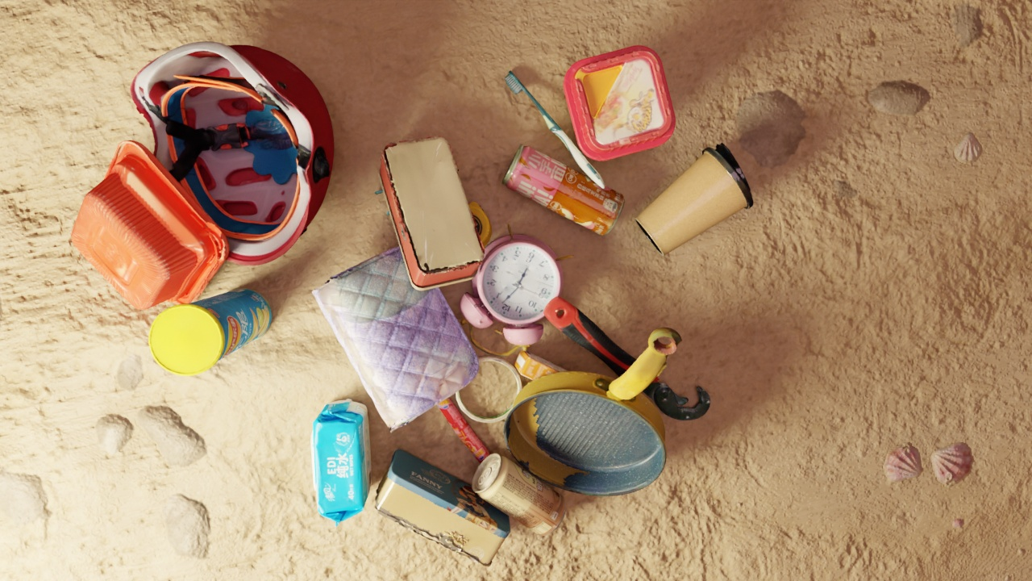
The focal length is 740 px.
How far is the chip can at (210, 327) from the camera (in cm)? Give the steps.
Edges: (149, 348), (272, 316)
Real size across the view ≈ 14.1 cm
Size in pixels = √((272 − 149)² + (348 − 316)²) = 127 px
Distance from the camera = focal length × real size ÷ size in pixels = 740 × 14.1 ÷ 127 = 82.2 cm
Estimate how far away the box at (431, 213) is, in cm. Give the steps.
Edges: (406, 142), (452, 284)
Real size across the view ≈ 17.5 cm
Size in pixels = √((452 − 406)² + (284 − 142)²) = 149 px
Distance from the camera = focal length × real size ÷ size in pixels = 740 × 17.5 ÷ 149 = 86.9 cm
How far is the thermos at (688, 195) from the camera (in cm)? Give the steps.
Edges: (639, 226), (741, 169)
Real size across the view ≈ 14.6 cm
Size in pixels = √((741 − 639)² + (226 − 169)²) = 117 px
Distance from the camera = focal length × real size ÷ size in pixels = 740 × 14.6 ÷ 117 = 92.3 cm
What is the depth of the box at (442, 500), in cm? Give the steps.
Edges: (383, 477), (504, 539)
Real size across the view ≈ 17.0 cm
Size in pixels = √((504 − 383)² + (539 − 477)²) = 136 px
Distance from the camera = focal length × real size ÷ size in pixels = 740 × 17.0 ÷ 136 = 92.5 cm
